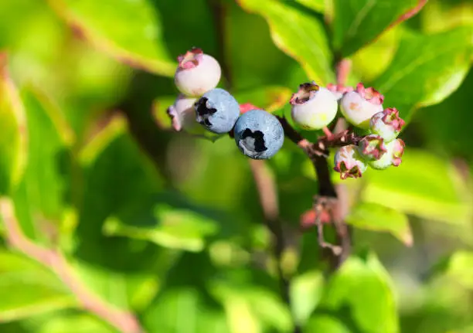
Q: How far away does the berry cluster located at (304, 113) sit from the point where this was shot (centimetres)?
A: 20.5
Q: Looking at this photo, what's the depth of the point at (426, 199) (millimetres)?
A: 314
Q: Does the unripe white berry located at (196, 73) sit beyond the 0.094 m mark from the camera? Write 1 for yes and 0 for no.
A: 1
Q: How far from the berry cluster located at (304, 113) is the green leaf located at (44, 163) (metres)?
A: 0.121
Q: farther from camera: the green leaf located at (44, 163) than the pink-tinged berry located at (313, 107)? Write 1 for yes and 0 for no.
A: 1
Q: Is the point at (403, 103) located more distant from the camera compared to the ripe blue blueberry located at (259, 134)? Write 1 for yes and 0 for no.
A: 1
